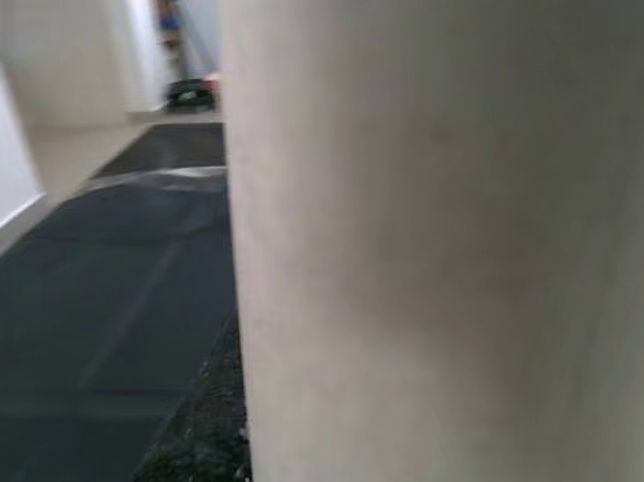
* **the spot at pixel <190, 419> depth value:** 66 millimetres
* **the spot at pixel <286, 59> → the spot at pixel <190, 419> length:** 43 millimetres
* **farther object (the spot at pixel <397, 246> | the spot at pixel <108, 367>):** the spot at pixel <108, 367>
